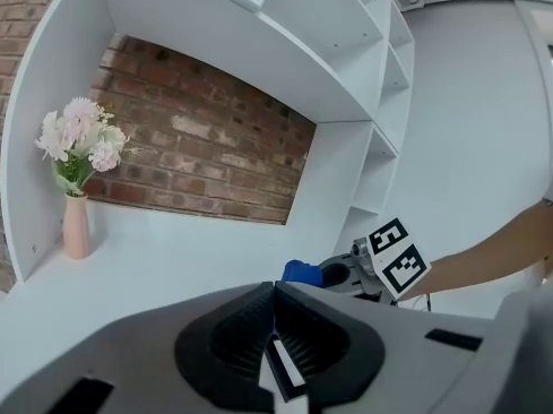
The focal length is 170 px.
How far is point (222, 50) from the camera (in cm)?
31.5
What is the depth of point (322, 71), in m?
0.31
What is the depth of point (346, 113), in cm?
46.8
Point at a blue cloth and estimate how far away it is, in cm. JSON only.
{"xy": [297, 272], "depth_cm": 25.4}
